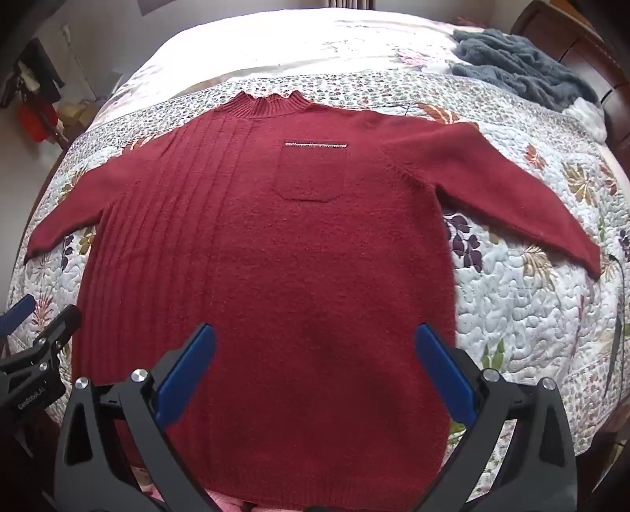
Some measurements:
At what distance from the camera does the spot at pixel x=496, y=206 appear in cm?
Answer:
It's 24.0 centimetres away.
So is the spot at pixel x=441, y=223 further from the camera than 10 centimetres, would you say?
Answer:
yep
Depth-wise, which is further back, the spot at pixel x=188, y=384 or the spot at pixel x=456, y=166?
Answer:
The spot at pixel x=456, y=166 is more distant.
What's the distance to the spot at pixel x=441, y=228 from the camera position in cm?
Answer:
22.5 centimetres.
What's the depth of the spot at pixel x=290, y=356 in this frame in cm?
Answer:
The camera is 20.6 centimetres from the spot at pixel x=290, y=356.
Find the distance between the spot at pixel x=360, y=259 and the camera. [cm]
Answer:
I'd estimate 23.6 centimetres.
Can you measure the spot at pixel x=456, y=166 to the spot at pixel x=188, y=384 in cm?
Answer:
My estimate is 33.8 centimetres.
